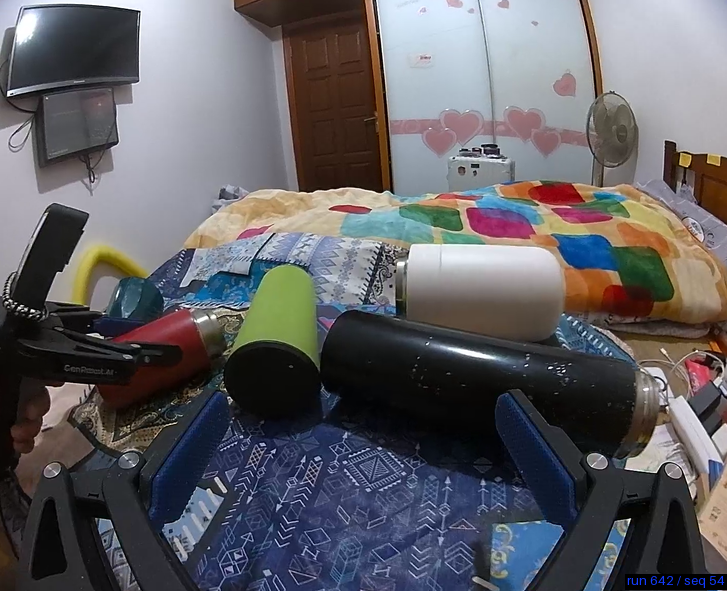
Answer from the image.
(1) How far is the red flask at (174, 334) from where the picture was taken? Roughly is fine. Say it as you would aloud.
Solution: twenty-three centimetres
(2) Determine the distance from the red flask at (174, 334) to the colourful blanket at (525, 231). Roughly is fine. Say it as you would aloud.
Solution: sixty-nine centimetres
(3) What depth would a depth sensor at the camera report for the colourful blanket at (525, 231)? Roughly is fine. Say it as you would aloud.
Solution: sixty-five centimetres
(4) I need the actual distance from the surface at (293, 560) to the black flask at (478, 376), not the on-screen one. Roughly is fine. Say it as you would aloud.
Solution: thirteen centimetres
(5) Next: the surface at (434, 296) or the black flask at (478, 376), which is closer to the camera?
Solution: the black flask at (478, 376)
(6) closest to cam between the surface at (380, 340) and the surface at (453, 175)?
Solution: the surface at (380, 340)
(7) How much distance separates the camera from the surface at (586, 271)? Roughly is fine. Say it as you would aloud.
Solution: fifty-two centimetres
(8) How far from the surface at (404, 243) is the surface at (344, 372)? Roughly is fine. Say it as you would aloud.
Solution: forty-one centimetres
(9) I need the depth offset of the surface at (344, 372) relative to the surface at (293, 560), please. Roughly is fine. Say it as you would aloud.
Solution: eight centimetres
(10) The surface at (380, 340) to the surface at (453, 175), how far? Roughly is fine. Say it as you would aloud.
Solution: one hundred sixty-four centimetres
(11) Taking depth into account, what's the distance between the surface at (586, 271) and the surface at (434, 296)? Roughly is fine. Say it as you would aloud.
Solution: forty-eight centimetres
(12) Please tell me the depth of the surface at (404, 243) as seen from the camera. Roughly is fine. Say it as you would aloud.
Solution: fifty-six centimetres
